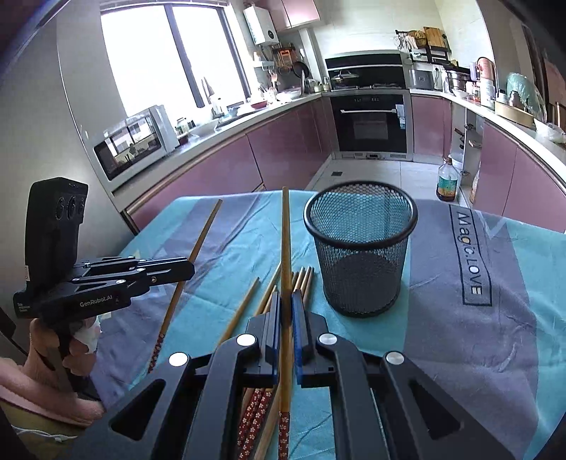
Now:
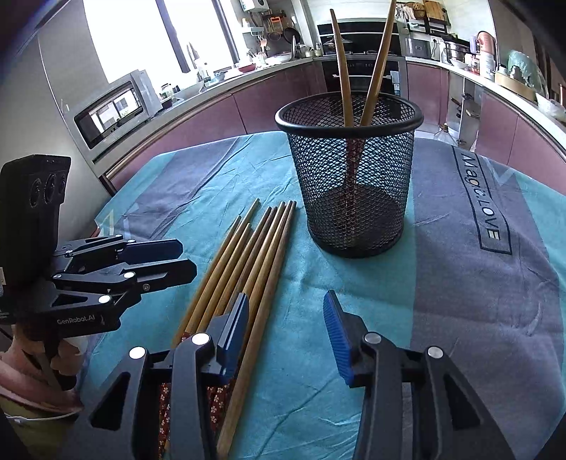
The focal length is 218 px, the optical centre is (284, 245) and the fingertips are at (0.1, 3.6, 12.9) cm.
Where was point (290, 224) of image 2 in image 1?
[309, 288]
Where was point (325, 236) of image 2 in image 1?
[338, 299]
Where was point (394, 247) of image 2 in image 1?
[391, 308]
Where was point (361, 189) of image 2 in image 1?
[366, 257]
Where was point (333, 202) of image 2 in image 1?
[344, 270]
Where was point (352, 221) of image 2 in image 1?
[359, 287]
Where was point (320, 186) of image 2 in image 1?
[333, 255]
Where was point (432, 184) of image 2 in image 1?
[427, 247]
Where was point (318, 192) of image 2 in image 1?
[332, 260]
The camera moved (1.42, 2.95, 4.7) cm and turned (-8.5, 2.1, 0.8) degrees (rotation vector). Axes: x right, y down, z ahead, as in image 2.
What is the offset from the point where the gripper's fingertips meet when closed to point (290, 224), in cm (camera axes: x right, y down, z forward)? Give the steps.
Same point in image 1: (309, 288)
Lens distortion: small
Corrected for the turn = (309, 288) rotated by (8.5, -2.1, -0.8) degrees = (301, 255)
Parallax in y = 255 − 224 = 31 px
Pixels from centre = 255 − 245 = 10 px
Depth = (focal length × move down − pixels from centre × move ahead) ÷ parallax = (218 × 2.95 − 10 × 4.7) ÷ 31 = (643.1 − 47) ÷ 31 = 596.1 ÷ 31 = 19.2 cm
Right of the camera = (x − centre x) × depth ÷ focal length = (290 − 284) × 19.2 ÷ 218 = 0.5 cm
Down from the camera = (y − centre y) × depth ÷ focal length = (224 − 245) × 19.2 ÷ 218 = -1.8 cm
Offset = (right, down, depth) − fingertips = (0.5, -1.8, 19.2) − (0.1, 3.6, 12.9) = (0.4, -5.4, 6.3) cm
Between the fingers? no
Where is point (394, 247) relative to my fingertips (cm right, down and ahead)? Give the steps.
Same point in image 1: (391, 308)
Lens distortion: too large to triangulate
Depth by eye ≈ 15.0 cm
Right of the camera ≈ 8.3 cm
Down from the camera ≈ 0.2 cm
Offset = (right, down, depth) − fingertips = (8.3, 0.2, 15.0) − (0.1, 3.6, 12.9) = (8.2, -3.4, 2.1) cm
Between the fingers? no
